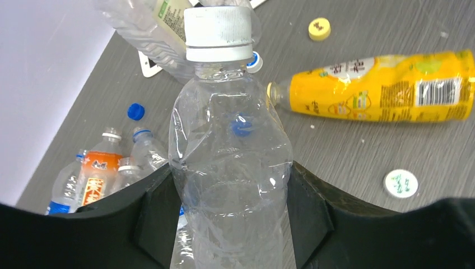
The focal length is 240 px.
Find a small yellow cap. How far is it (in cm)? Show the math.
Pixel: (319, 27)
Edges: (308, 29), (330, 29)
Span in pixels = 330 - 308 = 22 px
True span: about 3.0 cm
Depth = focal length * true span / span in pixels = 240 * 3.0 / 22 = 32.7 cm
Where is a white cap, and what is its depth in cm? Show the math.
Pixel: (218, 29)
Edges: (185, 35), (250, 32)
Span in pixels = sqrt((250 - 185)^2 + (35 - 32)^2) = 65 px
True span: about 2.4 cm
Depth = focal length * true span / span in pixels = 240 * 2.4 / 65 = 8.9 cm
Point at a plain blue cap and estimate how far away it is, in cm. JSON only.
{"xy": [135, 112], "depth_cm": 44.1}
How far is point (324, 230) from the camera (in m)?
0.08
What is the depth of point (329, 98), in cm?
26.7
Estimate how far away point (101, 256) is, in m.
0.06
